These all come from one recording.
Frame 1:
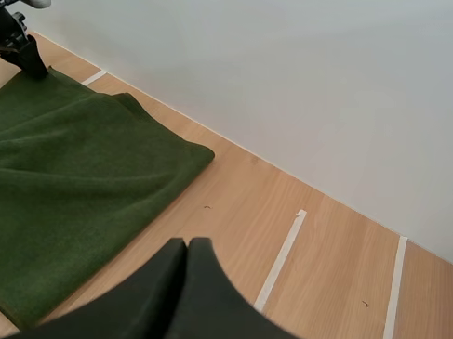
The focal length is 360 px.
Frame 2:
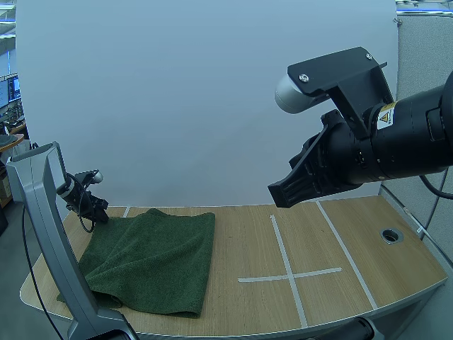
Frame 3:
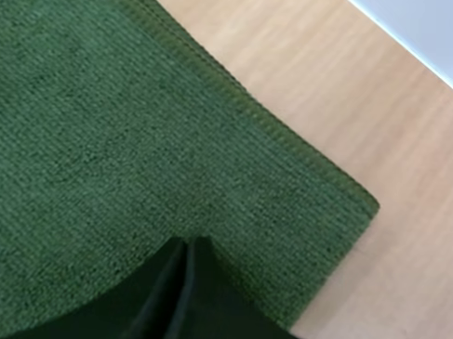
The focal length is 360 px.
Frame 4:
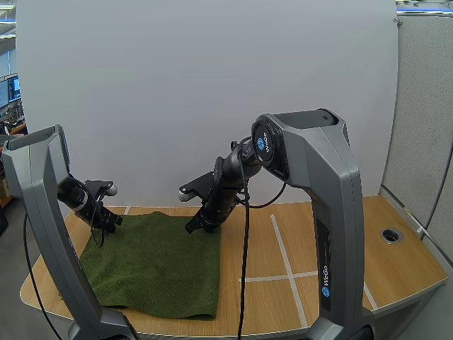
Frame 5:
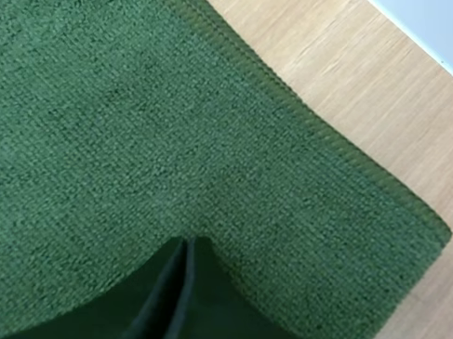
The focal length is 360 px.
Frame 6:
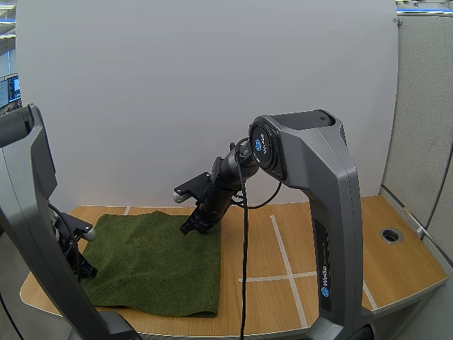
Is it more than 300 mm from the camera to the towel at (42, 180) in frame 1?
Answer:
Yep.
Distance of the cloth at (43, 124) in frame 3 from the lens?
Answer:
117 mm.
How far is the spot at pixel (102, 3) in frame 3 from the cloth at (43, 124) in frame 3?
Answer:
48 mm.
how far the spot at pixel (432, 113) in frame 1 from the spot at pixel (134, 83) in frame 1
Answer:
495 mm.
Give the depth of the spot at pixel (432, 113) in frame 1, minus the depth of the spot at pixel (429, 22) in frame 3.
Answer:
306 mm.
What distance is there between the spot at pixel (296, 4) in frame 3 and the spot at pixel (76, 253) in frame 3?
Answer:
120 mm.
